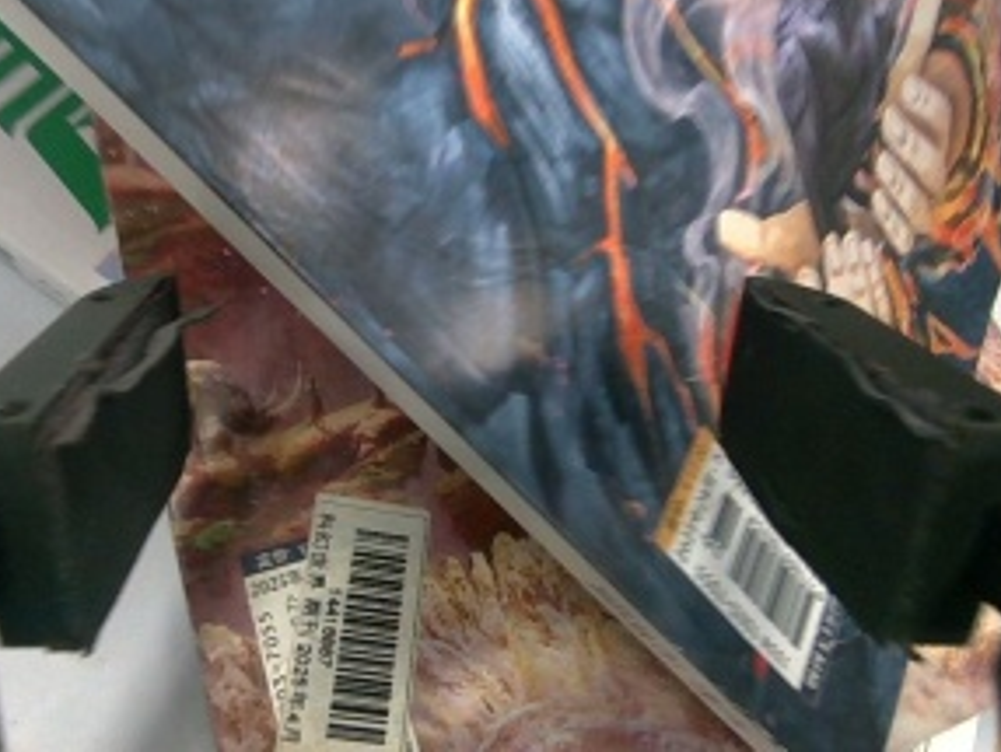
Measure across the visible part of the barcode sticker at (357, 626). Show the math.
True size: about 1.9 cm
Edges: (300, 621), (415, 632)
Apparent size = sqrt((415 - 300)^2 + (632 - 621)^2) = 116 px
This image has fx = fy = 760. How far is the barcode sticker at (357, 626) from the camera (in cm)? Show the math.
Depth = focal length * true size / apparent size = 760 * 1.9 / 116 = 12.4 cm
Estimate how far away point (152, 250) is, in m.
0.141
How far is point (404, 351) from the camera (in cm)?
9.3
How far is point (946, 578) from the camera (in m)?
0.066
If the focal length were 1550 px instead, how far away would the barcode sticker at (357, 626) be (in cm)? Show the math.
Depth = focal length * true size / apparent size = 1550 * 1.9 / 116 = 25.4 cm
